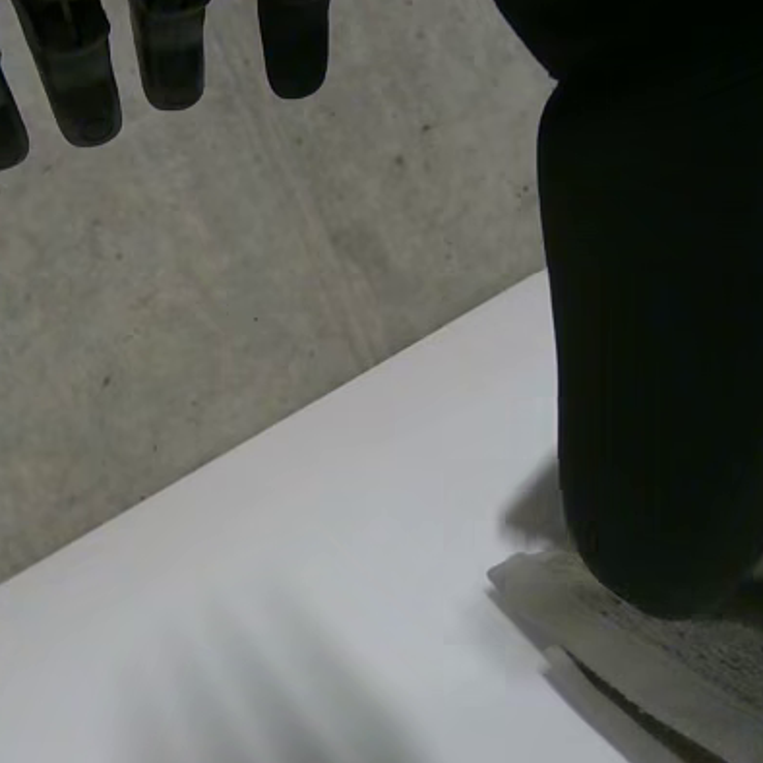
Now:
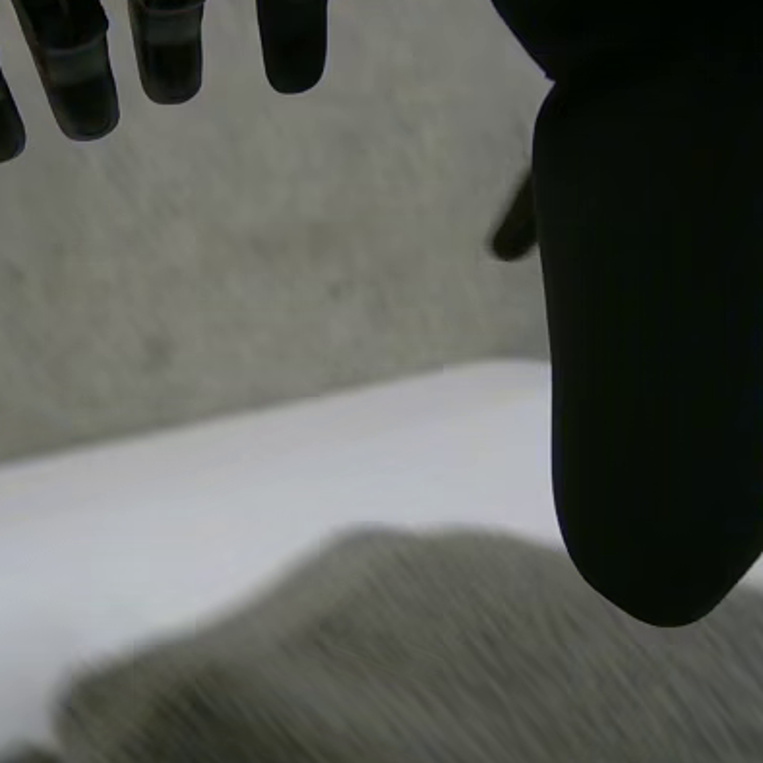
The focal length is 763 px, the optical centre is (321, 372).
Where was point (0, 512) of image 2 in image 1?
[482, 360]
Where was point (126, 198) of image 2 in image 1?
[466, 61]
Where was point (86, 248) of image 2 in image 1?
[447, 121]
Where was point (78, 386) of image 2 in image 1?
[472, 246]
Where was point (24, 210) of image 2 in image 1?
[391, 104]
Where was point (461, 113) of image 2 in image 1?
out of view
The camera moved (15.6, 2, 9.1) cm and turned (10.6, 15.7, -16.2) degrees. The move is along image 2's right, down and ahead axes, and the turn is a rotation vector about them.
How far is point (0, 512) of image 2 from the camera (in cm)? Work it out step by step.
Match in image 1: (482, 360)
Lens distortion: small
Without the rotation = (482, 360) rotated by (-10.6, -15.7, 16.2) degrees = (251, 516)
Disparity in x = 251 − 0 = 251 px
Pixels from centre = 251 − 321 = -70 px
Depth = (focal length × move right − pixels from centre × move ahead) / disparity = (763 × 15.6 − (-70) × 9.1) / 251 = (11902.8 − (-637)) / 251 = 12539.8 / 251 = 50.0 cm
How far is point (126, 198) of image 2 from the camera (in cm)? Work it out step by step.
Match in image 1: (466, 61)
Lens distortion: small
Without the rotation = (466, 61) rotated by (-10.6, -15.7, 16.2) degrees = (311, 240)
Disparity in x = 311 − 126 = 185 px
Pixels from centre = 311 − 321 = -10 px
Depth = (focal length × move right − pixels from centre × move ahead) / disparity = (763 × 15.6 − (-10) × 9.1) / 185 = (11902.8 − (-91)) / 185 = 11993.8 / 185 = 64.8 cm
